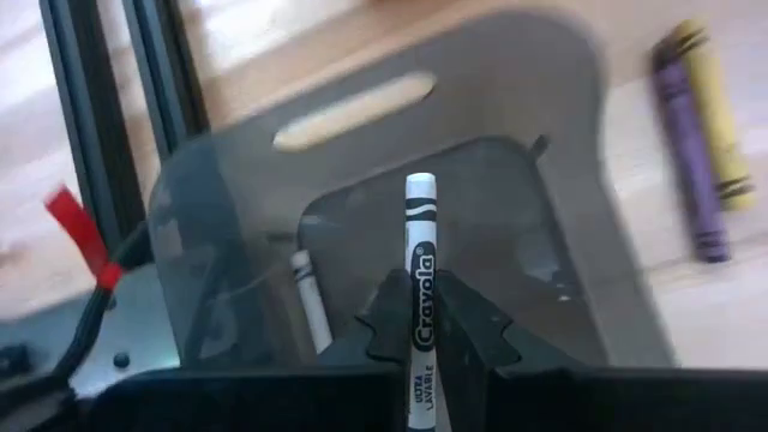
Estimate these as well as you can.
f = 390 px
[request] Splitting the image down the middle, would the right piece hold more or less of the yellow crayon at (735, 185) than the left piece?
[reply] More
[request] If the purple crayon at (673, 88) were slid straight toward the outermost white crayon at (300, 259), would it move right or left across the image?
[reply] Left
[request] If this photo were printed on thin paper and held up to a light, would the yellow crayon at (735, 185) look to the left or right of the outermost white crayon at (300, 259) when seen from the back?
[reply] Left
